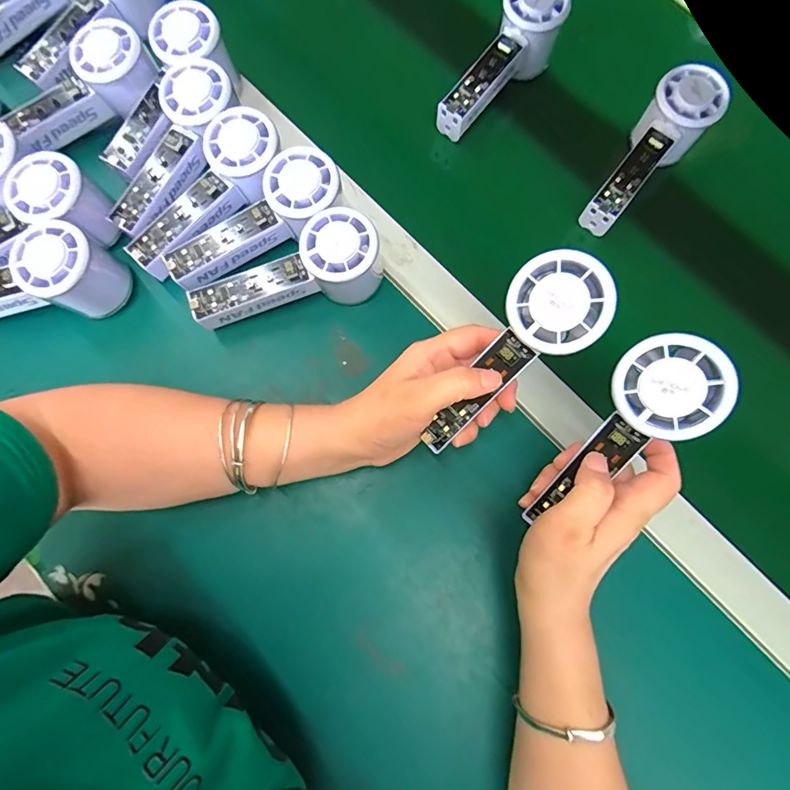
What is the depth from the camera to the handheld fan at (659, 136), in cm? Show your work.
Edge pixels: (723, 76), (578, 222)
True size across the view ≈ 17.9 cm
Apparent size = √((723 − 578)² + (222 − 76)²) = 206 px
Focal length ≈ 450 px
Depth = focal length × true size ÷ apparent size = 450 × 17.9 ÷ 206 = 39.1 cm
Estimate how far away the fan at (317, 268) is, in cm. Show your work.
Edge pixels: (186, 295), (381, 260)
True size across the view ≈ 15.5 cm
Apparent size = √((381 − 186)² + (295 − 260)²) = 198 px
Depth = focal length × true size ÷ apparent size = 450 × 15.5 ÷ 198 = 35.2 cm
